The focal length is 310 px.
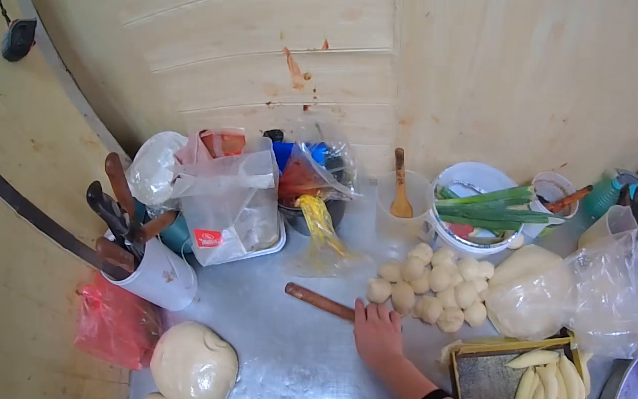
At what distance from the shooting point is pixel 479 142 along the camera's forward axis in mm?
568

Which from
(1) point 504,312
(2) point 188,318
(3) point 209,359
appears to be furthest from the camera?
(2) point 188,318

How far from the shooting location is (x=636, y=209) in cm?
47.3

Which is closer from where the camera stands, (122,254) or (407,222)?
(122,254)

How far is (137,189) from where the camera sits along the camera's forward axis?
1.829 feet

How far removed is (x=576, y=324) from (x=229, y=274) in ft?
2.444

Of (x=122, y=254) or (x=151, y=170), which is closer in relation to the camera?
(x=122, y=254)

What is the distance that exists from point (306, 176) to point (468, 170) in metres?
0.357

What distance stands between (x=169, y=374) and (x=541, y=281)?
0.743 metres

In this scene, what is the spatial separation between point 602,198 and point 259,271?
0.865m

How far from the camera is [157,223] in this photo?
1.677ft

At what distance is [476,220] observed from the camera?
57.2 centimetres

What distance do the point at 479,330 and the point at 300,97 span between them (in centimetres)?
58.0

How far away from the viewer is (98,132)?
1.737 ft

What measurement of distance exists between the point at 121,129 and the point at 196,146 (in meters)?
0.360

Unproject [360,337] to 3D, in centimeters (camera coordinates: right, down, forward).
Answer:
(6.6, 24.5, 51.2)

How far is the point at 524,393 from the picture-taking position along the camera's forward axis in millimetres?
426

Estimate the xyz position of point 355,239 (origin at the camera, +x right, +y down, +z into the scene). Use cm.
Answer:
(8.2, 9.1, 70.9)

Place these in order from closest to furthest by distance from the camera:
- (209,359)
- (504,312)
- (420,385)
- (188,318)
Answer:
(420,385)
(504,312)
(209,359)
(188,318)

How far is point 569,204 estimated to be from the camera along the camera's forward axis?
1.768 feet

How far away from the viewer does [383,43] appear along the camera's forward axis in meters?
0.414

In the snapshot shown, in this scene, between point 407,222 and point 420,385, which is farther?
point 407,222

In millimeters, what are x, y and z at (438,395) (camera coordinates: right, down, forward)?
(164, 297, 372)
